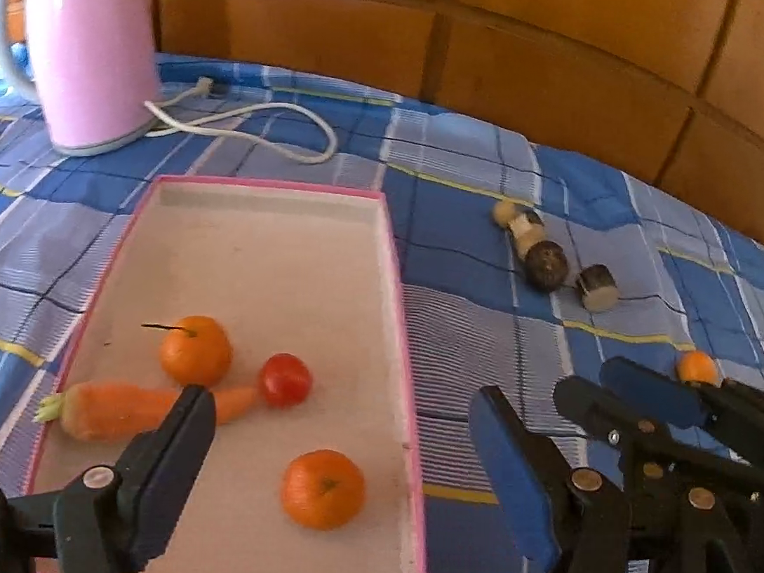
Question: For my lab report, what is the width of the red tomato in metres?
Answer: 0.029 m

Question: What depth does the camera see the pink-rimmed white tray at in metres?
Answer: 0.310 m

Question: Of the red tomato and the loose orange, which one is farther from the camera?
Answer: the loose orange

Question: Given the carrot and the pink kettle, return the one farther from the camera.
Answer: the pink kettle

